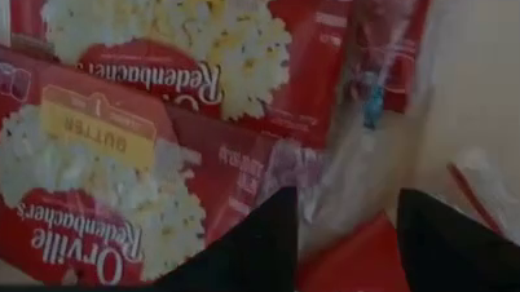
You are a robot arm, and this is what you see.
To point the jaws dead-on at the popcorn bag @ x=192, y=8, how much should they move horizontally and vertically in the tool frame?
left 5.8 cm and up 4.6 cm
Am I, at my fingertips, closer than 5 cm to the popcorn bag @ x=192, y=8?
no
